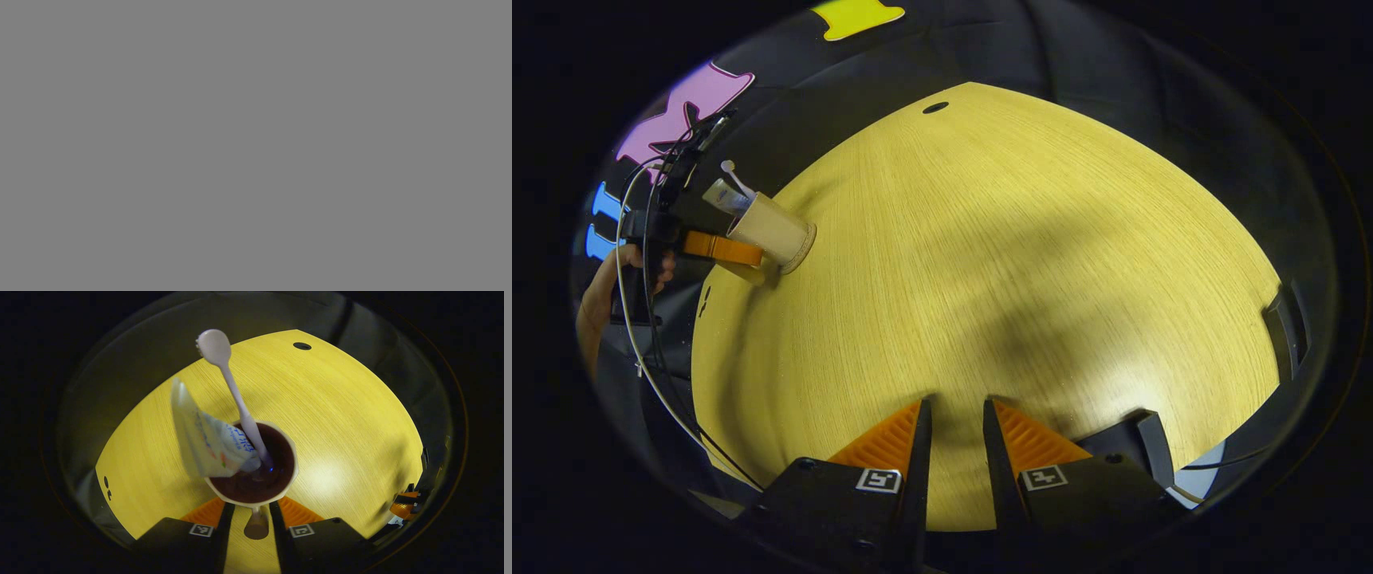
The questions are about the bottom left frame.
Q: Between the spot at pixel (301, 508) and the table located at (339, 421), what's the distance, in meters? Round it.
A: 0.19
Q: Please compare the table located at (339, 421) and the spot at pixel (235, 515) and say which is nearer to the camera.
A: spot at pixel (235, 515)
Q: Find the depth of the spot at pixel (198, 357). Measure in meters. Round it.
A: 0.28
